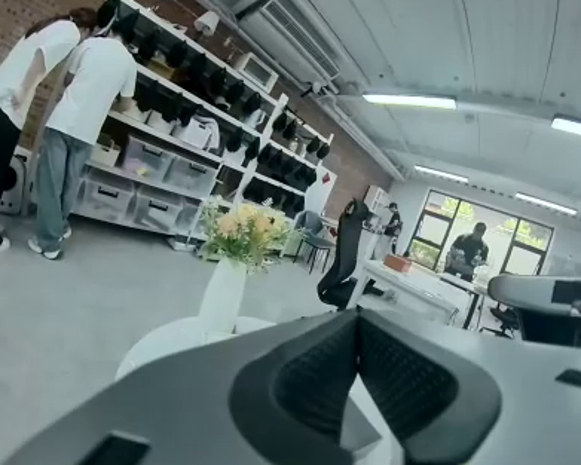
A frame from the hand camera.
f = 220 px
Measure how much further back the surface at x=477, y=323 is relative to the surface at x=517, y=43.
Looks like 1.97 meters.
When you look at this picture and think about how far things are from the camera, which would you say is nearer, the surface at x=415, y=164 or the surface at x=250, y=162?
The nearer one is the surface at x=250, y=162.
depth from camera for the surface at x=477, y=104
Roughly 1.62 meters from the viewpoint.
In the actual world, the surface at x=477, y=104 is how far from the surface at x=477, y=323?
About 3.35 meters apart.
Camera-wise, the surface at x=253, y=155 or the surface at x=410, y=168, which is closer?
That would be the surface at x=253, y=155.
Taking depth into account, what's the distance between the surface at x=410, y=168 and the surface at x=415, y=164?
They're about 0.30 meters apart.
